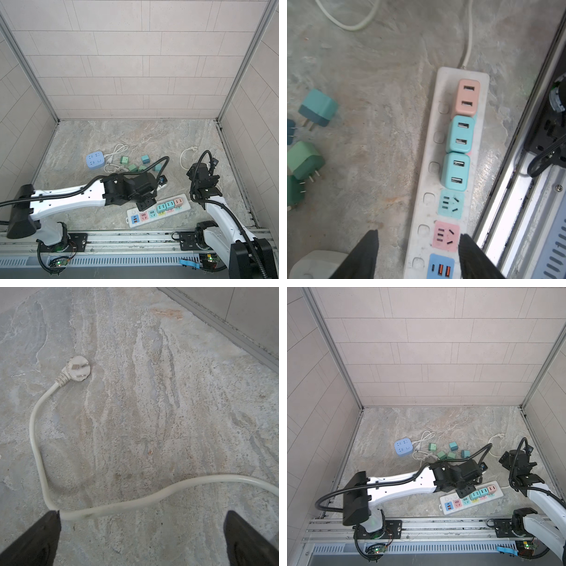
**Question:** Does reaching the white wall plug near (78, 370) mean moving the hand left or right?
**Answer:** Left

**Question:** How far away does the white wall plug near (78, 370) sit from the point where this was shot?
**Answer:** Around 24.8 cm

